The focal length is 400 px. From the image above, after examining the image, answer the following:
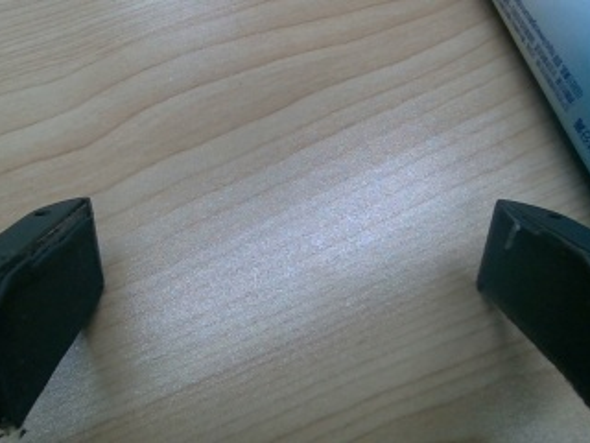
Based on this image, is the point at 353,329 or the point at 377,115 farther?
the point at 377,115

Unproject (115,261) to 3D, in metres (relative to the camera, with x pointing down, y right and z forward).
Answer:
(0.010, -0.046, 0.098)

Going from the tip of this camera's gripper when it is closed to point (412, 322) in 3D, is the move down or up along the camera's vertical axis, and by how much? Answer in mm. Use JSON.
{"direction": "down", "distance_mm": 18}

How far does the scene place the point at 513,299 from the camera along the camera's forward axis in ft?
0.223

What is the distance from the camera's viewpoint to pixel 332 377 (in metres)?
0.093

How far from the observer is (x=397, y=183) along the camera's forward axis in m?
0.114

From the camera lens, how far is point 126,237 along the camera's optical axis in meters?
0.101

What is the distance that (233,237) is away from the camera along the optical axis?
0.339ft

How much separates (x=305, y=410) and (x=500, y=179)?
0.270 feet

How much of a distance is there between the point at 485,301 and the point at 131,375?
0.087 m

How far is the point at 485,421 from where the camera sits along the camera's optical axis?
3.63 inches

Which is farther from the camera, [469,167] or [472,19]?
[472,19]

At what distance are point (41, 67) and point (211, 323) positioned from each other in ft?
0.319

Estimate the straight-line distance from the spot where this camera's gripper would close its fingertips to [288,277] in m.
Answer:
0.015

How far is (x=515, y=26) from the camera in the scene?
0.423ft

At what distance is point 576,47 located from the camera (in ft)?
0.361

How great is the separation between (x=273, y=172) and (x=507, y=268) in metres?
0.063

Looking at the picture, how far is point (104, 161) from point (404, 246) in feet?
0.280

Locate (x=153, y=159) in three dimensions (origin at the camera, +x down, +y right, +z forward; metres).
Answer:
(-0.017, -0.040, 0.110)

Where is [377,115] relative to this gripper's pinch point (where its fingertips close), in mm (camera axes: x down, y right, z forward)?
(-38, 23, 9)

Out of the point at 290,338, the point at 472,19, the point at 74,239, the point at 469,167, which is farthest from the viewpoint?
the point at 472,19

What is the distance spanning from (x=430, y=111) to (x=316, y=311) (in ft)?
0.232

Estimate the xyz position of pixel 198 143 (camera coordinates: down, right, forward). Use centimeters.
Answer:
(-2.3, -2.8, 11.3)

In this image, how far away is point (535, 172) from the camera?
119 millimetres

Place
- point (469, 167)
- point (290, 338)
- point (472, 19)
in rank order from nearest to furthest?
1. point (290, 338)
2. point (469, 167)
3. point (472, 19)

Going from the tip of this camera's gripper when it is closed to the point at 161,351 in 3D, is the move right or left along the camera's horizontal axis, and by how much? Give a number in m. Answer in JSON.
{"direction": "left", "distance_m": 0.033}
